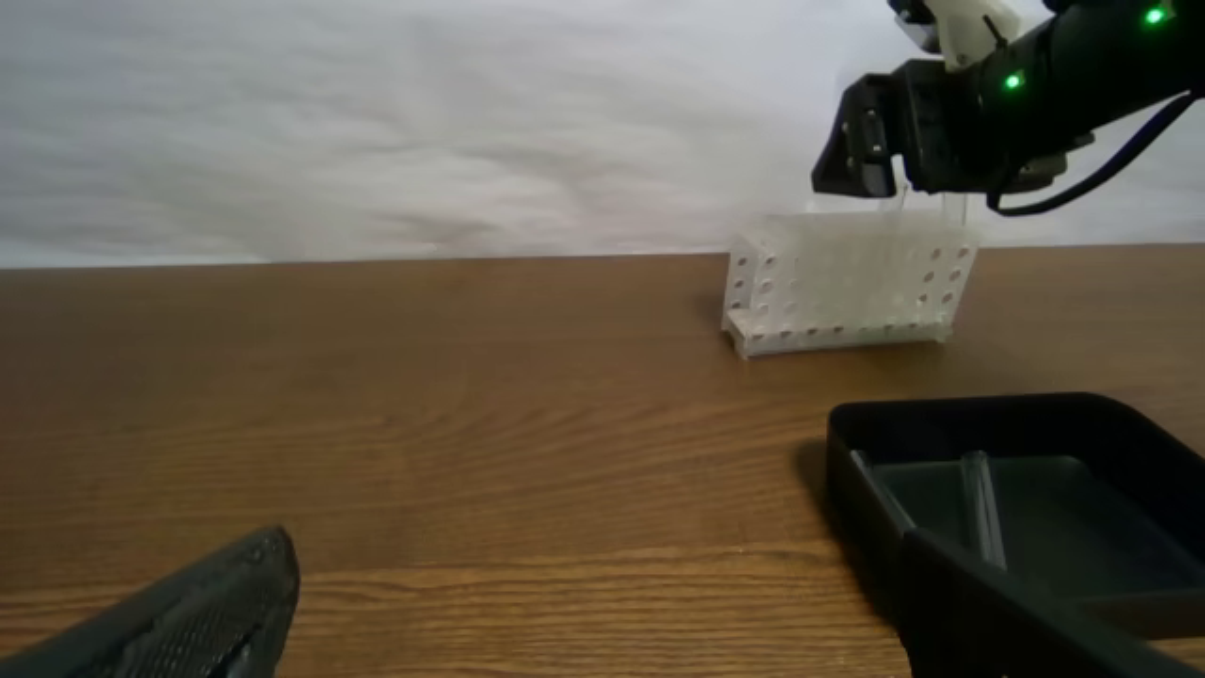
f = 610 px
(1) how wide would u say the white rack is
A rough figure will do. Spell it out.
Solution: Eleven centimetres
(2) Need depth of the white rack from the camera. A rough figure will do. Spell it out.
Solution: Forty-six centimetres
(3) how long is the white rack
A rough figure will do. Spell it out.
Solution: Nineteen centimetres
